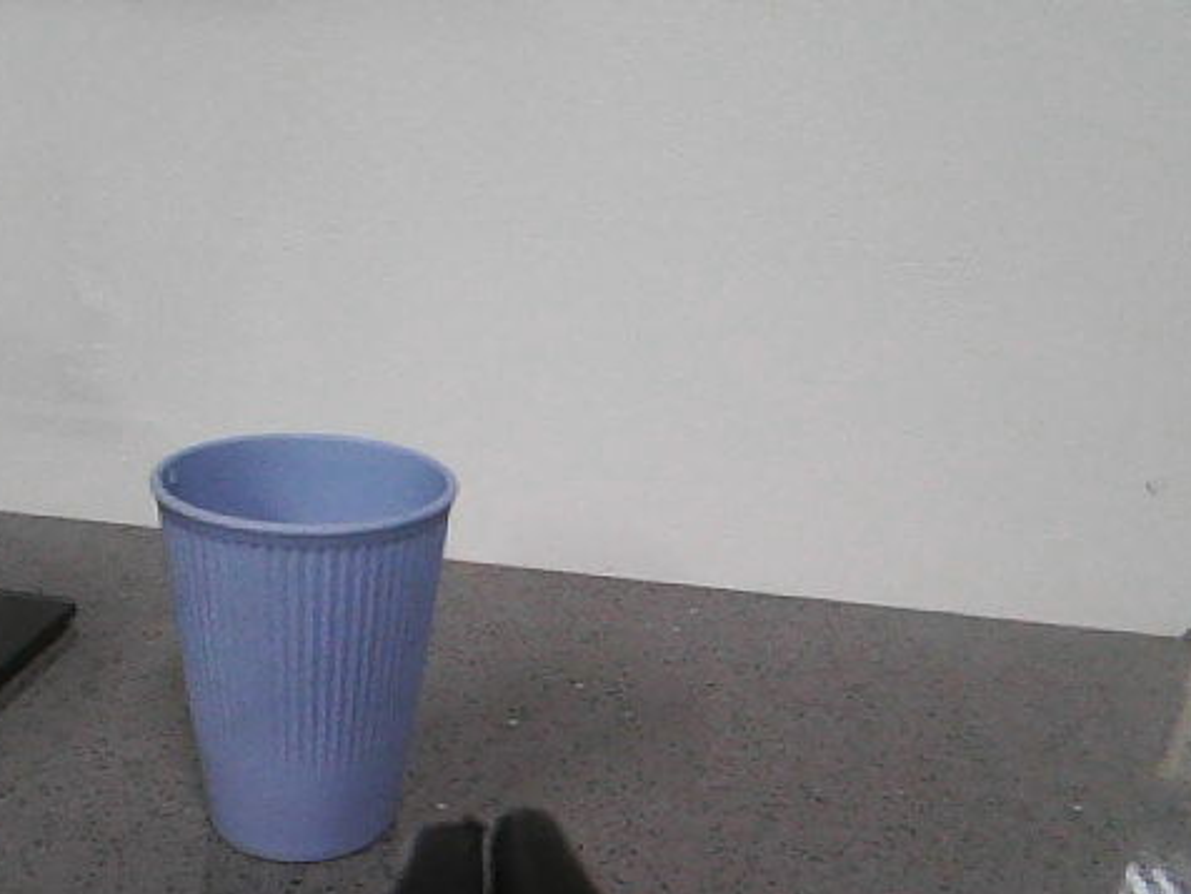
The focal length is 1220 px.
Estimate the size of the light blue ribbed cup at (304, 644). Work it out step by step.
Actual size: about 12.6 cm
Opposite edges: (304, 434), (304, 860)
Size in pixels = 860 - 434 = 426 px
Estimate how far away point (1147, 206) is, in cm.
48.2
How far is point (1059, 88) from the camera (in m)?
0.471
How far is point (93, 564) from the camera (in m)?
0.540
